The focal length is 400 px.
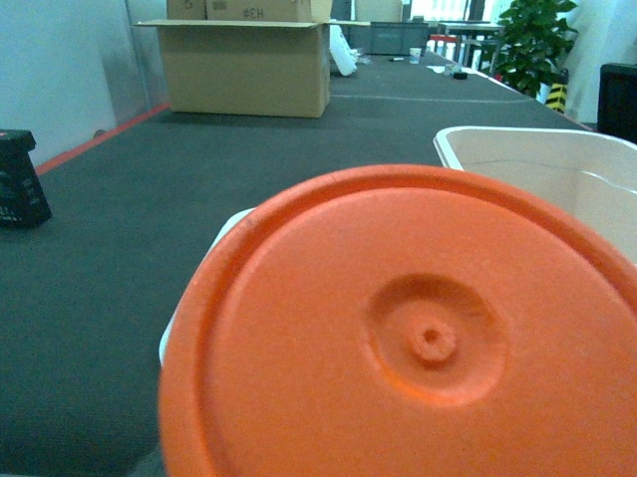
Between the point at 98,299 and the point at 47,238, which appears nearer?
the point at 98,299

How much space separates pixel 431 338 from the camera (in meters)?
0.076

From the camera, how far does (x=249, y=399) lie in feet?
0.232

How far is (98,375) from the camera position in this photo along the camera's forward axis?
0.367 m

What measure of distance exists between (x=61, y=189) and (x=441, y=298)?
0.819 m

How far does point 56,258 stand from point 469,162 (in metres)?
0.557

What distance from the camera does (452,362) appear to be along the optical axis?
0.075 m

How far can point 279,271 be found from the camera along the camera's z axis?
8.4 centimetres

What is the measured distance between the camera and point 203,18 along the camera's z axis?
1125 millimetres

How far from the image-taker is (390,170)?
0.095m

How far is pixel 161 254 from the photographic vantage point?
545 mm

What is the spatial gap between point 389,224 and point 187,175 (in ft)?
2.510

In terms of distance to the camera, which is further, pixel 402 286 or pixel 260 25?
pixel 260 25

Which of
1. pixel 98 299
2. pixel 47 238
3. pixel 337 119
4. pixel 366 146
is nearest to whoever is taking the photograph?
pixel 98 299

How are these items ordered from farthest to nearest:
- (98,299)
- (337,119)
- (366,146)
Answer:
(337,119) > (366,146) > (98,299)

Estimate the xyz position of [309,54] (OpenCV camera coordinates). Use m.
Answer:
(-0.024, -0.496, 1.091)

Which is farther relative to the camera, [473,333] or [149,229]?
[149,229]

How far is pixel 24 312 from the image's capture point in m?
0.441

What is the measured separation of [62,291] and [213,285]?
0.482 metres

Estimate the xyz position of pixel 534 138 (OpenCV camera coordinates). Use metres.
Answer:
(0.276, -0.127, 0.509)

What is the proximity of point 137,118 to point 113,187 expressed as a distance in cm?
53.2

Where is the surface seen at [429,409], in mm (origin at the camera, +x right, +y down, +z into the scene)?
(19, 30, 70)

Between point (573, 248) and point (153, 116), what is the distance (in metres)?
1.299
